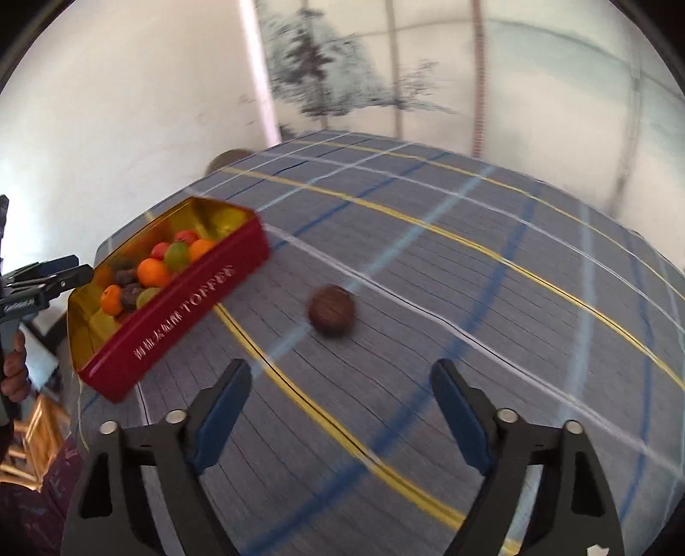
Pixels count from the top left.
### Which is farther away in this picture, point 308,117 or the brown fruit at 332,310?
point 308,117

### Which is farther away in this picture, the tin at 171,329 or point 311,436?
the tin at 171,329

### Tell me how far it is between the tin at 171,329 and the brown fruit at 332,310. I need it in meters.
0.142m

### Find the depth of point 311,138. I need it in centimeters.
64.8cm

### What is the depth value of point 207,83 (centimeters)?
111.6cm

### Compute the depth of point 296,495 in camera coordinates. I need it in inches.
4.5in

